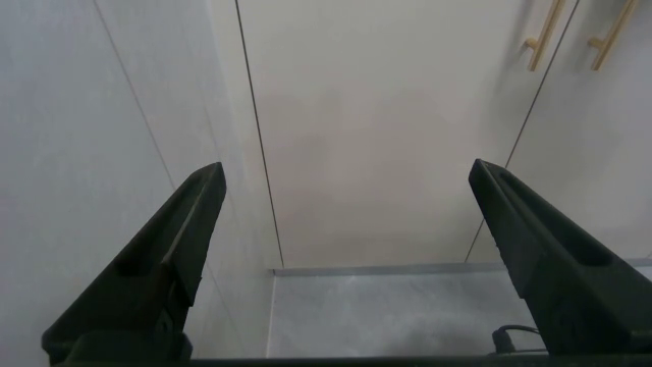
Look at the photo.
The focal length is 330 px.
**floor visible?**
Yes.

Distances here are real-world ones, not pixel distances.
**How far is it from the spot at pixel 505,44 over to the spot at pixel 416,34? Tell me briefly.**
~11.5 cm

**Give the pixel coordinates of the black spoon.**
I don't see any black spoon in this image.

